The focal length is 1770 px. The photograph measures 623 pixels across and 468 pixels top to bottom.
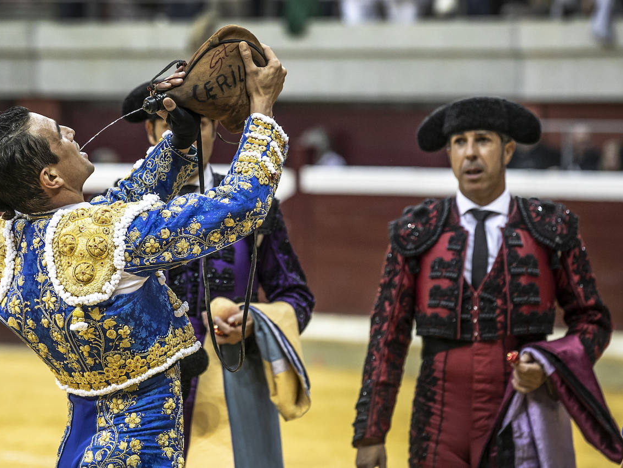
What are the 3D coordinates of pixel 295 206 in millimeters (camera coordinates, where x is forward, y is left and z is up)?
(16704, 150, 264)

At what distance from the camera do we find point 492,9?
21994 millimetres

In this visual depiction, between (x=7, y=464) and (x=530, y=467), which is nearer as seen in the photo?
(x=530, y=467)

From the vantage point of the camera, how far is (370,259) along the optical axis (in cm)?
1642

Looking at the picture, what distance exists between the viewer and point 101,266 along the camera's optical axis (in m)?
3.68

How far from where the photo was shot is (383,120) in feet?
80.0

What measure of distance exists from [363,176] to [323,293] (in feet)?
3.91

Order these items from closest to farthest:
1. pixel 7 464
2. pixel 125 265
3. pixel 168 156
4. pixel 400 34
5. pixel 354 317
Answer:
pixel 125 265
pixel 168 156
pixel 7 464
pixel 354 317
pixel 400 34

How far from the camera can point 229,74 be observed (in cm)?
391

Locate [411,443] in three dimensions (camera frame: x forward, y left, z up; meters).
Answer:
(5.55, -0.31, -0.66)

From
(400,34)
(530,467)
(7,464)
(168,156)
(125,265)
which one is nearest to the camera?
(125,265)

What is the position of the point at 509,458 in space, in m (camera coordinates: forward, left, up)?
(5.20, -0.58, -0.66)

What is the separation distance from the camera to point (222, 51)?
3.91 m

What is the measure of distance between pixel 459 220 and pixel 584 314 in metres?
0.52

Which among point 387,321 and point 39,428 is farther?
point 39,428

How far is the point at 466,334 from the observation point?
5.46 m

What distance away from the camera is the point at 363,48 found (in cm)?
2273

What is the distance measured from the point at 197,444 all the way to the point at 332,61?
59.0ft

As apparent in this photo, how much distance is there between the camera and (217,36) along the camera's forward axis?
156 inches

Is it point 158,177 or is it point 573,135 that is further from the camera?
point 573,135

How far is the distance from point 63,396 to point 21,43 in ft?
40.1

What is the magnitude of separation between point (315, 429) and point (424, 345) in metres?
5.58

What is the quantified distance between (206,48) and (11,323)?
0.75m
